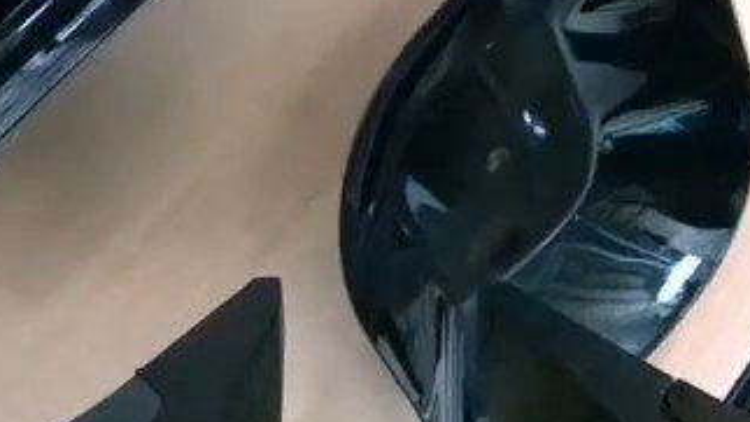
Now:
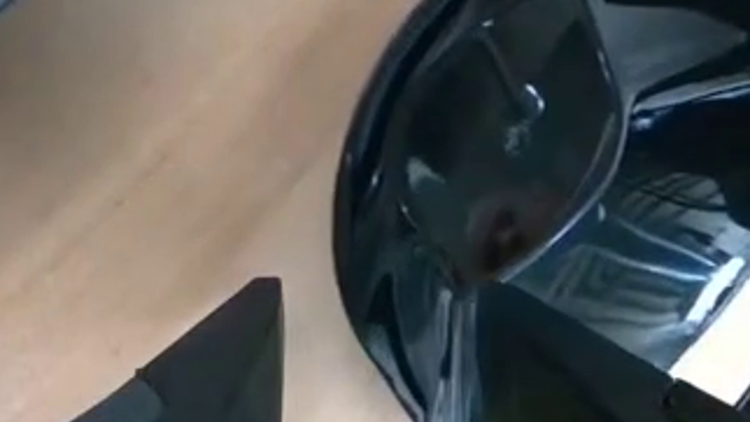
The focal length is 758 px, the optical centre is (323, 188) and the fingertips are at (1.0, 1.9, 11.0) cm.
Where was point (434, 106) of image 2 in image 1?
[426, 134]
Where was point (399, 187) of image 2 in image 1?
[397, 205]
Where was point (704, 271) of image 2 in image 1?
[664, 264]
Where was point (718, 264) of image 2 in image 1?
[675, 260]
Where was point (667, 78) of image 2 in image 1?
[626, 102]
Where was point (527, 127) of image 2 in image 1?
[508, 150]
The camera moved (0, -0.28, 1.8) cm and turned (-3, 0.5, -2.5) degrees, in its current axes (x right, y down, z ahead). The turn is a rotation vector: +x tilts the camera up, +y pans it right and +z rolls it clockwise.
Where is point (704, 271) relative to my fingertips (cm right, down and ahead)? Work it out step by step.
In image 1: (664, 264)
Lens distortion: small
Without the rotation = (664, 264) rotated by (3, -0.5, 2.5) degrees = (652, 238)
Parallax in x = 652 - 704 = -52 px
Pixels from centre = 652 - 323 = 329 px
Depth = (focal length * move right - pixels from centre * move ahead) / parallax = (758 * 0 - 329 * 1.8) / (-52) = (0 - 592.2) / (-52) = -592.2 / (-52) = 11.4 cm
Right of the camera = (x - centre x) * depth / focal length = (704 - 323) * 11.4 / 758 = 5.7 cm
Down from the camera = (y - centre y) * depth / focal length = (271 - 188) * 11.4 / 758 = 1.2 cm
From the fingertips = (right, down, depth) - fingertips = (5.7, 1.2, 11.4) - (1.0, 1.9, 11.0) = (4.7, -0.7, 0.4) cm
If I closed now, would that point be between the fingertips? maybe
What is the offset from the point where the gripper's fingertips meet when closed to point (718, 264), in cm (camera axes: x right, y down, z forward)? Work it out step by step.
In image 1: (675, 260)
Lens distortion: small
Without the rotation = (675, 260) rotated by (3, -0.5, 2.5) degrees = (663, 235)
Parallax in x = 663 - 718 = -55 px
Pixels from centre = 663 - 323 = 340 px
Depth = (focal length * move right - pixels from centre * move ahead) / parallax = (758 * 0 - 340 * 1.8) / (-55) = (0 - 612) / (-55) = -612 / (-55) = 11.1 cm
Right of the camera = (x - centre x) * depth / focal length = (718 - 323) * 11.1 / 758 = 5.8 cm
Down from the camera = (y - centre y) * depth / focal length = (264 - 188) * 11.1 / 758 = 1.1 cm
From the fingertips = (right, down, depth) - fingertips = (5.8, 1.1, 11.1) - (1.0, 1.9, 11.0) = (4.8, -0.8, 0.1) cm
If I closed now, would that point be between the fingertips? maybe
